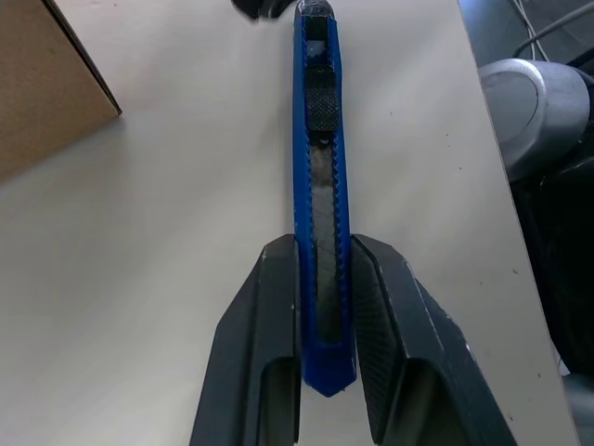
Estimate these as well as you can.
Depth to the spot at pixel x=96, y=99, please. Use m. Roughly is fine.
Somewhere near 0.11 m.

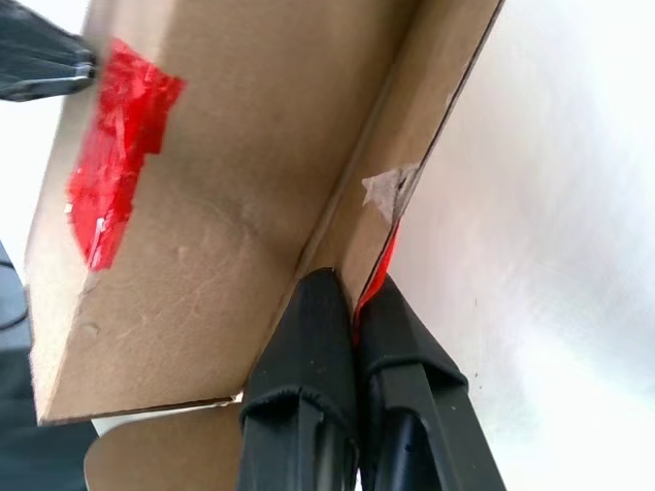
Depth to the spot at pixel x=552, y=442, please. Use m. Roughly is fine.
Somewhere near 0.12 m.

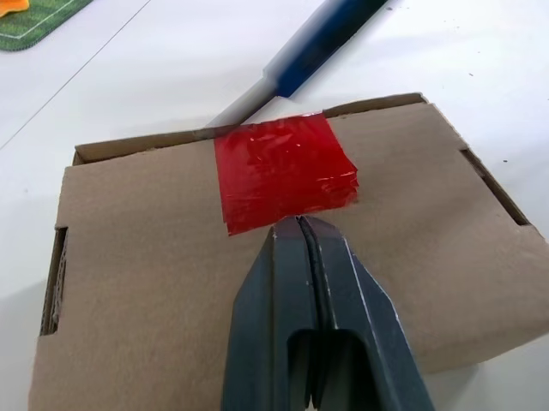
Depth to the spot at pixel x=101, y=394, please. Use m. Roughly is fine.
Somewhere near 0.08 m.

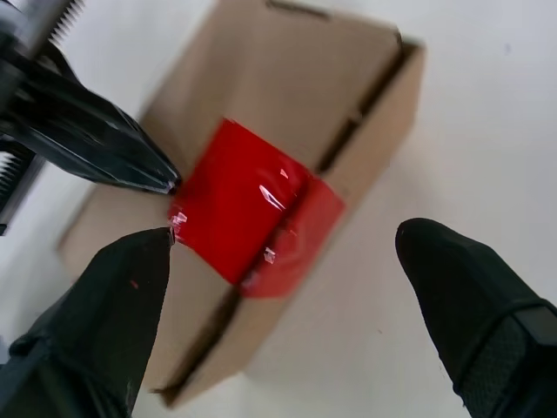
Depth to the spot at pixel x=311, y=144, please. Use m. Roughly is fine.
Somewhere near 0.11 m.

